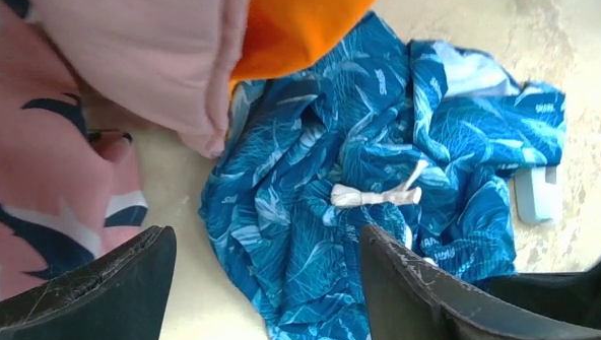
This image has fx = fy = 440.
Question: From the camera, how far is the spot at x=327, y=78?
Answer: 36.9cm

Question: From where this photo was taken, how far away is the spot at x=180, y=333?
Answer: 35.7cm

Question: If I'm looking through this camera, how far away is the spot at x=41, y=154?
Answer: 24.9cm

Question: How far back is the spot at x=511, y=204 relative to the spot at x=47, y=227, as seen by the camera?
Answer: 25.7cm

Question: In terms of distance from the camera, by what margin does the spot at x=464, y=30 exceed the spot at x=307, y=63?
Answer: 32.2cm

Question: How far do you reckon the spot at x=307, y=63 is from the spot at x=327, y=78?
Answer: 17.1cm

